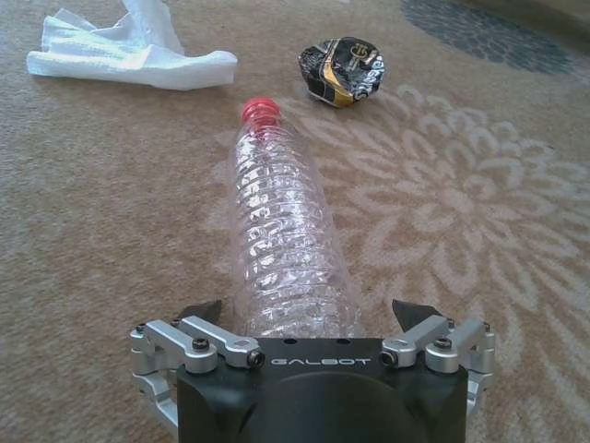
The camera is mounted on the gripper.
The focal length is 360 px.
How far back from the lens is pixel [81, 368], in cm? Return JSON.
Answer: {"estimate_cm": 17.7}
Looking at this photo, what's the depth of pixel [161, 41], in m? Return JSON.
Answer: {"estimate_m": 0.376}
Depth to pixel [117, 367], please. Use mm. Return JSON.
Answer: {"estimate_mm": 181}
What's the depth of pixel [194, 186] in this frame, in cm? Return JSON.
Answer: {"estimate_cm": 27.8}
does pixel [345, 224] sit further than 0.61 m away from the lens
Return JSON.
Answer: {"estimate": false}
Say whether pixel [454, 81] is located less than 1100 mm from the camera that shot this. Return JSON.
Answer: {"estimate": true}
